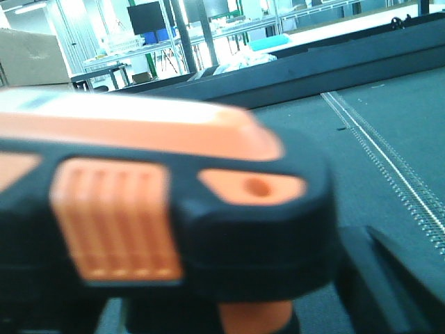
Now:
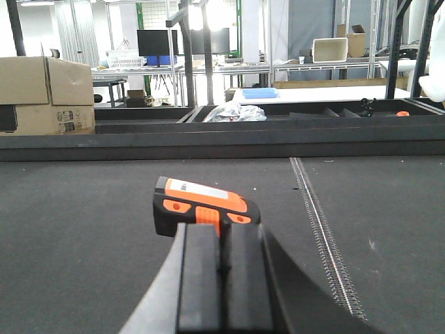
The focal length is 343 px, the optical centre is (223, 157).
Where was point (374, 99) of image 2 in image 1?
[407, 16]
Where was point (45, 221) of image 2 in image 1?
out of view
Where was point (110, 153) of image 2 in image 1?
hidden
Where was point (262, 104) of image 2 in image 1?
[273, 51]
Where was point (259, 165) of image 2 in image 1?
[281, 110]
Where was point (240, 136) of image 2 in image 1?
[249, 77]
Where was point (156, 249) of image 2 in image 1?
hidden
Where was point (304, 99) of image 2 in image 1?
[322, 37]
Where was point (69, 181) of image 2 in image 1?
hidden
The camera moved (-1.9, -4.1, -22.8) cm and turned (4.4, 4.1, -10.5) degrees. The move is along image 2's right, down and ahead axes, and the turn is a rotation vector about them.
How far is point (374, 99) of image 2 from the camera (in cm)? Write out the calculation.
Same point in image 1: (407, 16)
Lens distortion: small
Corrected for the turn = (407, 16) rotated by (-4.4, -4.1, 10.5) degrees = (391, 81)
Shift in y = 81 − 99 = -18 px
Pixels from centre = 81 − 157 = -76 px
Depth = (focal length × move down − pixels from centre × move ahead) ÷ shift = (343 × (-4.1) − (-76) × (-22.8)) ÷ (-18) = (-1406.3 − 1732.8) ÷ (-18) = -3139.1 ÷ (-18) = 174.4 cm
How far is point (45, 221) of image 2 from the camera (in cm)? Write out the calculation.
Same point in image 1: out of view, so can't triangulate
Depth ≈ 65.2 cm
